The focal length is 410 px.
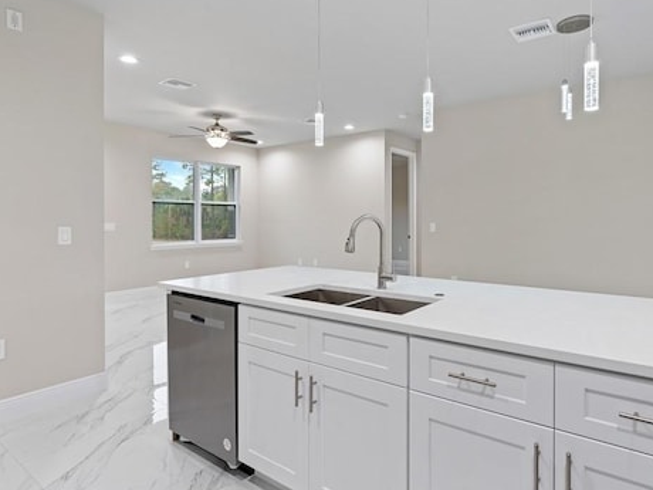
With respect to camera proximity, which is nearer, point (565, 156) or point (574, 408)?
point (574, 408)

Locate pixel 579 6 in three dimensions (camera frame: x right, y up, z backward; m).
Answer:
(1.72, 1.62, -2.56)

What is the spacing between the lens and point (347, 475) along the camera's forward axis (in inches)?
62.5

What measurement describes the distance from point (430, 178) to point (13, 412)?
184 inches

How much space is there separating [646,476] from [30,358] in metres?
3.18

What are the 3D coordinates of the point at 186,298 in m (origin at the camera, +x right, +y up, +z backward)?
(-0.72, -0.28, -2.23)

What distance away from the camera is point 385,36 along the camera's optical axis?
3.15m

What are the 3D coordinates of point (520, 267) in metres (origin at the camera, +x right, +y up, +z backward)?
(2.31, -0.27, -4.71)

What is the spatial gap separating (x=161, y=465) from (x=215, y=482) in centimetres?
34

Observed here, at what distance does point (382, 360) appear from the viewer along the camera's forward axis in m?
1.47

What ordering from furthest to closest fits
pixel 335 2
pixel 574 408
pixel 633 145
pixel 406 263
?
pixel 406 263 > pixel 633 145 > pixel 335 2 > pixel 574 408

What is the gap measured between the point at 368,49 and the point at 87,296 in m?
2.88

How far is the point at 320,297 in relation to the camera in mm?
2237

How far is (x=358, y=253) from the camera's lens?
713cm

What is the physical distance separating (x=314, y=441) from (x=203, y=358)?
2.49 feet

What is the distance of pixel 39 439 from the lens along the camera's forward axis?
2490 mm

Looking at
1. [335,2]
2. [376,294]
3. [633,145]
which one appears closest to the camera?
[376,294]

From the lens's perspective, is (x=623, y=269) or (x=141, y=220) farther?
(x=141, y=220)

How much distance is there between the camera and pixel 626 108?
391 cm

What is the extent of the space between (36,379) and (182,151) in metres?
5.12

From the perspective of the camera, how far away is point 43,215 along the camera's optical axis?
109 inches

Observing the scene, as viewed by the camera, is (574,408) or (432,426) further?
(432,426)

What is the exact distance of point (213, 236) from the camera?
8.01 metres
